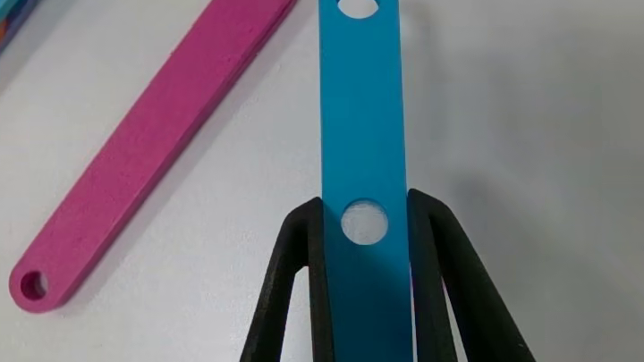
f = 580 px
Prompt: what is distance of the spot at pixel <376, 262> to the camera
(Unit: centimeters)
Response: 12.7 cm.

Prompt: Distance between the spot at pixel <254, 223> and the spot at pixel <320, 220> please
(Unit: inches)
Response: 1.9 in.

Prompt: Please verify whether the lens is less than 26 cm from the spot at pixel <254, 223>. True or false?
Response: True.

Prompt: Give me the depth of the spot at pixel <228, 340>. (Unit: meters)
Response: 0.167 m.

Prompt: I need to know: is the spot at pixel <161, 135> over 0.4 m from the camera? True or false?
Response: False.

